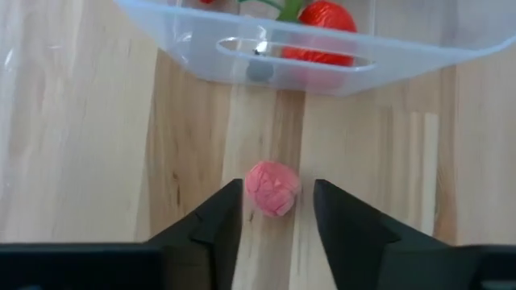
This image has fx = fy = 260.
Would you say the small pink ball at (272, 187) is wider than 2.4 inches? no
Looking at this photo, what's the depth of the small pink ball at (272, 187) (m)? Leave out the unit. 0.129
